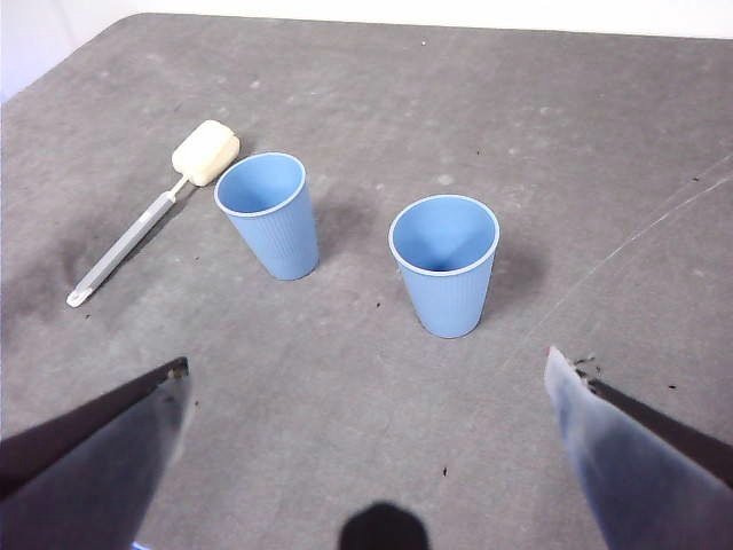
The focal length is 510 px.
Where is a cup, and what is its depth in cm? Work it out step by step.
Position in the image: (443, 237)
Edges: (424, 326), (452, 195)
Span in pixels = sqrt((452 - 424)^2 + (326 - 195)^2) = 134 px
Physical span: about 11.6 cm
Depth = focal length * physical span / span in pixels = 510 * 11.6 / 134 = 44.1 cm
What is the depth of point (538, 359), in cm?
42.8
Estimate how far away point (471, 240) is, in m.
0.42
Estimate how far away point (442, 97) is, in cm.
67.2
